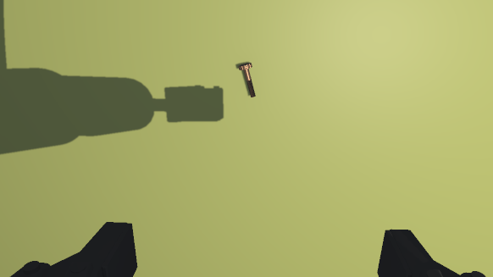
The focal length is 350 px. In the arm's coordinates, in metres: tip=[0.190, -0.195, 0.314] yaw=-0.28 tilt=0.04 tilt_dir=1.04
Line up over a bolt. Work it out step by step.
Bolt: at (247, 77)
Spot straight below the gripper: (261, 97)
Error right in the picture ≈ -0.015 m
Error up in the picture ≈ 0.024 m
Picture right, in the arm's axes = (cos(yaw), sin(yaw)) = (cos(-0.28), sin(-0.28)) = (0.961, -0.276)
Picture up, in the arm's axes = (-sin(yaw), cos(yaw)) = (0.276, 0.961)
Move = error right × picture right + error up × picture up = -0.015 × (0.961, -0.276) + 0.024 × (0.276, 0.961) = (-0.008, 0.027) m
Target = tip + move = (0.190, -0.195) + (-0.008, 0.027) = (0.182, -0.168) m
Distance to move = √((-0.008)² + 0.027²) = 0.028 m
Lined up before moving (within 0.02 m)? 0.028 ≥ 0.02, so no
